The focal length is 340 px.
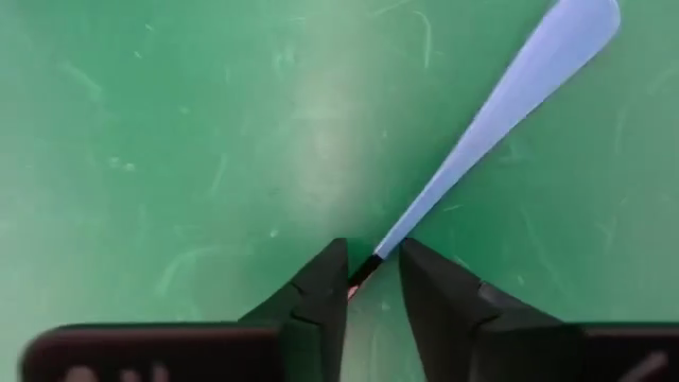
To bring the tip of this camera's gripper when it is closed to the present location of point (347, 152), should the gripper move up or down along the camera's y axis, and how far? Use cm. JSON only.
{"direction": "up", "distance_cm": 3.2}

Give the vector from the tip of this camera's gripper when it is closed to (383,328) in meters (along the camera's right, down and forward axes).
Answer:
(0.003, 0.023, -0.003)

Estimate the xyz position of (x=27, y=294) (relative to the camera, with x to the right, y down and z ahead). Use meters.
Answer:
(-0.120, 0.038, 0.129)

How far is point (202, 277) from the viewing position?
0.117 metres

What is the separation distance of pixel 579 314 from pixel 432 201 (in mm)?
52

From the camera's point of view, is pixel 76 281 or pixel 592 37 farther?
pixel 76 281

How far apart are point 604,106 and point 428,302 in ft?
0.238

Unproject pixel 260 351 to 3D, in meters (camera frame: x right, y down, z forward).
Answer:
(-0.009, 0.016, 0.036)

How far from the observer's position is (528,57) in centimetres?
9.5

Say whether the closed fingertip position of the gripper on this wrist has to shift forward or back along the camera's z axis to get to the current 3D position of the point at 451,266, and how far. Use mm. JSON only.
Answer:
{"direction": "back", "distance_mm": 26}

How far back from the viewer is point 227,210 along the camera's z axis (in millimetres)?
114

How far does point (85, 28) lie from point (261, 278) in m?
0.107

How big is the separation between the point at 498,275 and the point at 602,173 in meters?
0.040

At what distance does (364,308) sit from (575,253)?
0.207ft

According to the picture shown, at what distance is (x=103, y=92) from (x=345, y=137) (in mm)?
88

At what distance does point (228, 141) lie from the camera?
11.2cm

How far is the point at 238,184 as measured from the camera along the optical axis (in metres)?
0.113

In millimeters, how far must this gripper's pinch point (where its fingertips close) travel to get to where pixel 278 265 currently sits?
31

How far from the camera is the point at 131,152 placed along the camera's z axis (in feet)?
0.389

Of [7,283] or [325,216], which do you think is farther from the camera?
[7,283]

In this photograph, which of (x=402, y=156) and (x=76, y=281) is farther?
(x=76, y=281)

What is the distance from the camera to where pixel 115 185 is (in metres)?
0.120

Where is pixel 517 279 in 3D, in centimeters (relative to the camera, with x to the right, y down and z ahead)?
(5.1, 2.5, 9.9)

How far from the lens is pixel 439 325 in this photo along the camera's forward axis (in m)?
0.075

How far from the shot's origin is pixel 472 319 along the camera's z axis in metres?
0.060
